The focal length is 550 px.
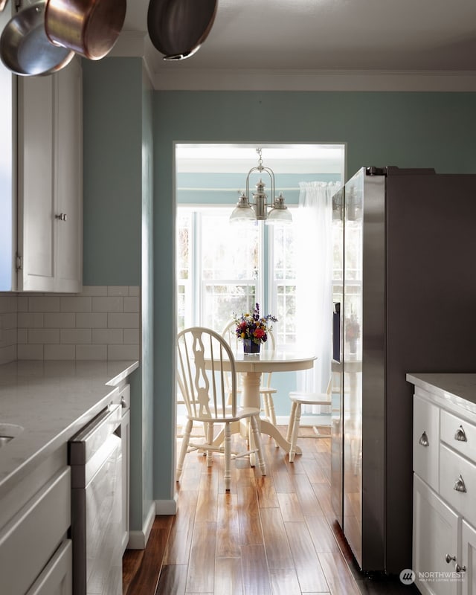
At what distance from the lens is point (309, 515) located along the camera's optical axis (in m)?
3.23

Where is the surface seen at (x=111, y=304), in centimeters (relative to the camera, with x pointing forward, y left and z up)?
(282, 64, -4)

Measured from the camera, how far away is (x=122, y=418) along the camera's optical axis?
99.7 inches

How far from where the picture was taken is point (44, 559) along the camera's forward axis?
1.29 meters

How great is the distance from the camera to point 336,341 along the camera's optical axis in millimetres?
3041

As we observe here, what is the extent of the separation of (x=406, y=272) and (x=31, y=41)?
174 cm

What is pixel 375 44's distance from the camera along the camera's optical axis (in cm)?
291

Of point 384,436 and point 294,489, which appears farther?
point 294,489

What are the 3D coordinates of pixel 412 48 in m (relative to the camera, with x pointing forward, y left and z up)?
(2.95, -0.93, 1.32)

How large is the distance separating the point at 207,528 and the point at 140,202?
1.79m

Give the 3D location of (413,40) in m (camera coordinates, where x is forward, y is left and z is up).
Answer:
(2.86, -0.91, 1.32)

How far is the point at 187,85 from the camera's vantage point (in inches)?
128

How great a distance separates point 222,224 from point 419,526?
4015 mm

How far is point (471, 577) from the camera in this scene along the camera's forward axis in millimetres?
1783

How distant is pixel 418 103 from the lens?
3266 mm

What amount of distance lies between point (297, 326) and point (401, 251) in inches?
130

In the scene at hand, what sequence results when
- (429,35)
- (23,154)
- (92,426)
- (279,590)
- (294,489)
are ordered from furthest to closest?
(294,489) > (429,35) > (279,590) > (23,154) > (92,426)

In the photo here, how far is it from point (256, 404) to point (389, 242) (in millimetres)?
2213

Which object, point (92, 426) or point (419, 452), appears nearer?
point (92, 426)

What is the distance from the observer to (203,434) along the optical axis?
5094mm

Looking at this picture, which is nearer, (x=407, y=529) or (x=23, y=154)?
(x=23, y=154)

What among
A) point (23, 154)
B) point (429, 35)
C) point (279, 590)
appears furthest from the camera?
point (429, 35)

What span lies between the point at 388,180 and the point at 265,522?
6.46ft
